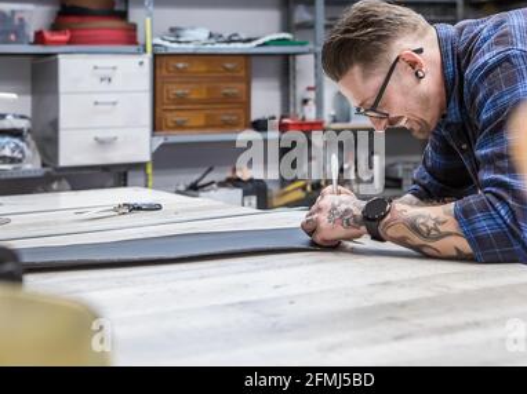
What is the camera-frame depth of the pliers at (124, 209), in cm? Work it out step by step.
Edge pixels: (77, 211), (163, 207)
Real span across the line of sight ≈ 22.4 cm
Span in the image = √((163 - 77)² + (211 - 207)²) = 86 px
Focal length ≈ 830 px
Depth = focal length × real span / span in the image = 830 × 22.4 / 86 = 216.2 cm
